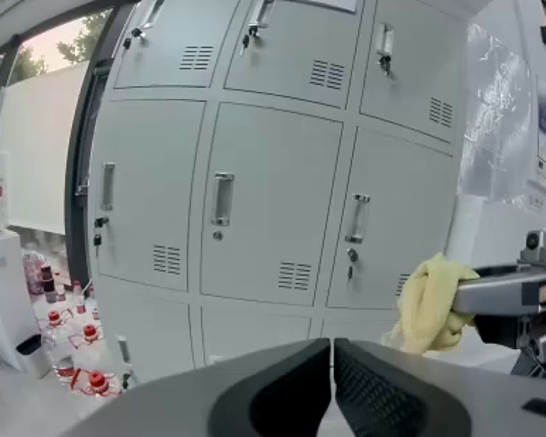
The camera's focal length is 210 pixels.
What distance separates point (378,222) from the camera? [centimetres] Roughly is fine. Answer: around 43 cm
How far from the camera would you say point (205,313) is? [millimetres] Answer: around 477 mm
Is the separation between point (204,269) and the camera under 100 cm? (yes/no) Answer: yes
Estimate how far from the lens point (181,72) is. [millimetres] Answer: around 432 mm
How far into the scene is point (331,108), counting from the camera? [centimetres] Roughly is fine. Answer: around 41 cm
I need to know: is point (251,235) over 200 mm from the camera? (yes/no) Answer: yes
